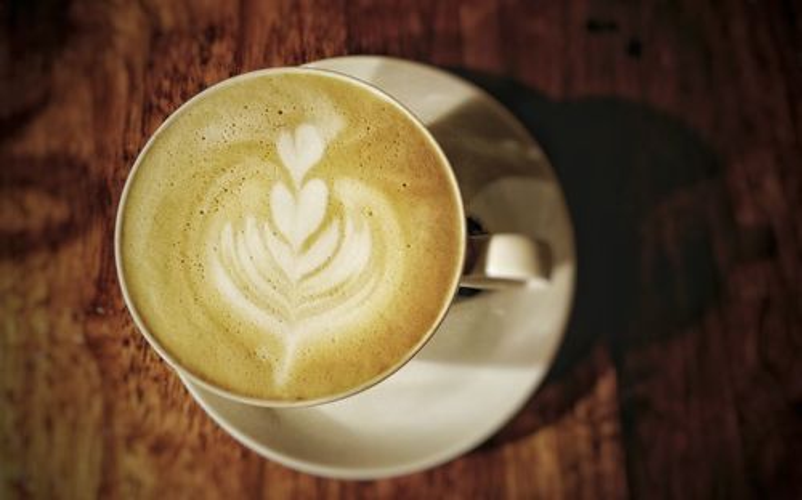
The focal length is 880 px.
For a two-finger grasp, how wide is the white saucer located at column 472, row 329? Tell me briefly.
Best guess: 128 mm.

The coffee cup located at column 299, row 237 — how wide is it in reality? Tell me briefly.
About 99 mm.

how long is the white ceramic cup located at column 473, row 260 actually, not in the image
Tell me briefly.
Estimated 128 mm.

How wide is the cup rim where the fingers would close on it? Tell me briefly.
Around 100 mm, I'd say.

how wide the white ceramic cup located at column 473, row 260 is? Tell me briefly.
My estimate is 89 mm.

What's the range from the camera to the cup rim? Tell me briefly.
About 251 mm.

